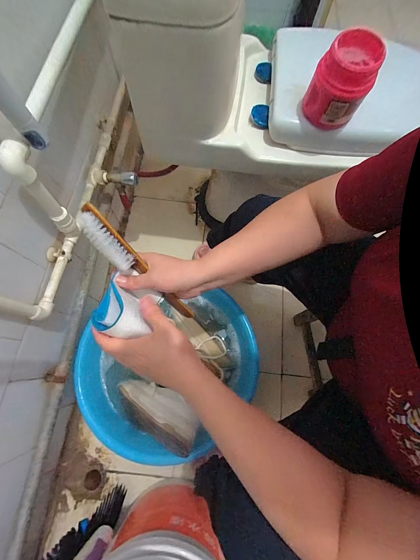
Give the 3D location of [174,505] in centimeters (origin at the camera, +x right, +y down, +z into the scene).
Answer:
(-7.7, 48.8, 51.3)

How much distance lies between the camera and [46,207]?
1.464 feet

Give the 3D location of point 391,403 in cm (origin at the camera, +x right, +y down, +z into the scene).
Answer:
(17.3, 11.8, 22.7)

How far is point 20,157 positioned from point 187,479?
0.82m

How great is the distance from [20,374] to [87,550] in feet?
1.36

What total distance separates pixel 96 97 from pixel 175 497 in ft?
3.58

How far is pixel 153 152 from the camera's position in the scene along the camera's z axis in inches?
20.95

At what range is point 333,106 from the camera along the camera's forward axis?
16.62 inches

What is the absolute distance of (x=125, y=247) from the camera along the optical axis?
1.016 ft

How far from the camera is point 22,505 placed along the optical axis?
18.45 inches

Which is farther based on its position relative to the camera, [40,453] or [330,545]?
[40,453]

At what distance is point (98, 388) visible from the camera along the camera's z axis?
2.059ft

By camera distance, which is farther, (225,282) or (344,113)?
(344,113)

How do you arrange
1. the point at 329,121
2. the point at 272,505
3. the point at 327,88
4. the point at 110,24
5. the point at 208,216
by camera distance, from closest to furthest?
the point at 272,505, the point at 110,24, the point at 327,88, the point at 329,121, the point at 208,216

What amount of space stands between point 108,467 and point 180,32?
95.2 cm

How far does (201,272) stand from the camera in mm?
323

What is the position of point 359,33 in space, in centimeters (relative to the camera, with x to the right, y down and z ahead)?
(24.0, -39.7, 38.2)

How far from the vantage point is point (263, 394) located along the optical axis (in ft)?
2.35

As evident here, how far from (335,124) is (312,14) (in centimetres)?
66.3

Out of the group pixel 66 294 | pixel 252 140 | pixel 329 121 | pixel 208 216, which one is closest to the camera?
pixel 329 121

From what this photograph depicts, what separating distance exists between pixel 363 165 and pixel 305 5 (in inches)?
32.33

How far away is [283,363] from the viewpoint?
77.3 cm

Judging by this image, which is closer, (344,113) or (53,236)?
(344,113)
